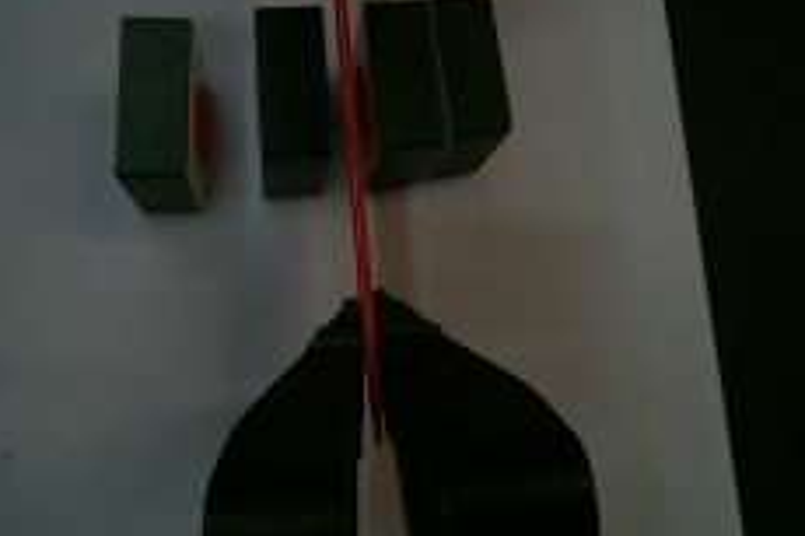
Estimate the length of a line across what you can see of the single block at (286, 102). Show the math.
Real size ~ 1.7 cm
Endpoints: (261, 104), (328, 100)
Apparent size = sqrt((328 - 261)**2 + (104 - 100)**2) = 67 px
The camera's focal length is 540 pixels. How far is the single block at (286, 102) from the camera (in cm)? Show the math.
Depth = focal length * real size / apparent size = 540 * 1.7 / 67 = 13.7 cm
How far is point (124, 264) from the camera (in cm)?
15.9
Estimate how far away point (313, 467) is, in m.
0.075
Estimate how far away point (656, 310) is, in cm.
17.3
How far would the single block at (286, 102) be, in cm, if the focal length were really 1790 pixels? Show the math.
Depth = focal length * real size / apparent size = 1790 * 1.7 / 67 = 45.4 cm
